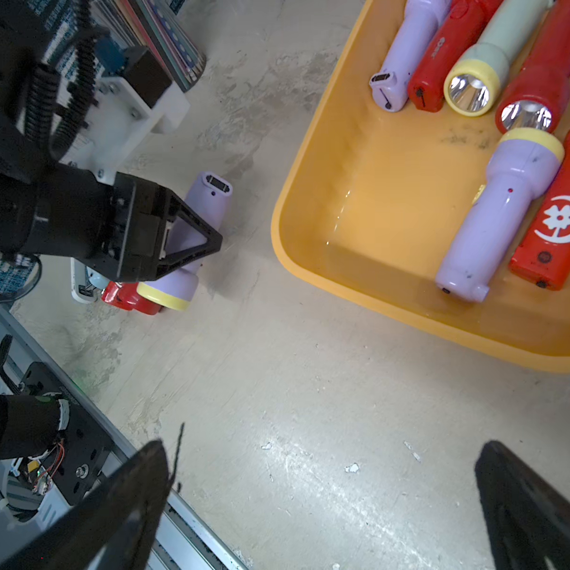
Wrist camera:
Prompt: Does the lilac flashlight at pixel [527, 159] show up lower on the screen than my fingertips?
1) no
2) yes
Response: 1

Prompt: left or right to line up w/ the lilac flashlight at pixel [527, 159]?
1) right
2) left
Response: 1

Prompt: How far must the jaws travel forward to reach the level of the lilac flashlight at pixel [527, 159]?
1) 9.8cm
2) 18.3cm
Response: 2

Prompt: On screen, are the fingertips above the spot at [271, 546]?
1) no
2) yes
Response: 2

